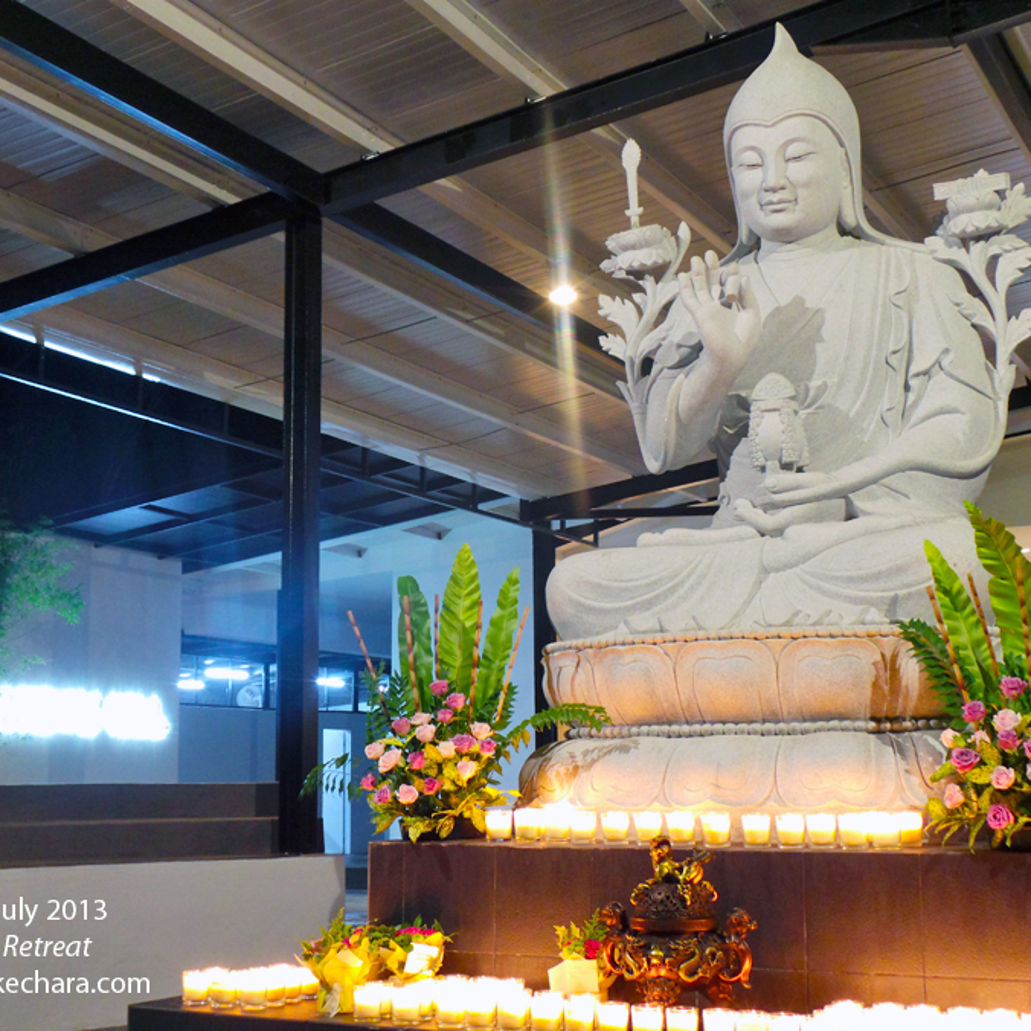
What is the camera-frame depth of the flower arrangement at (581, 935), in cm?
324.0
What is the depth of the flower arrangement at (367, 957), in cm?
337.3
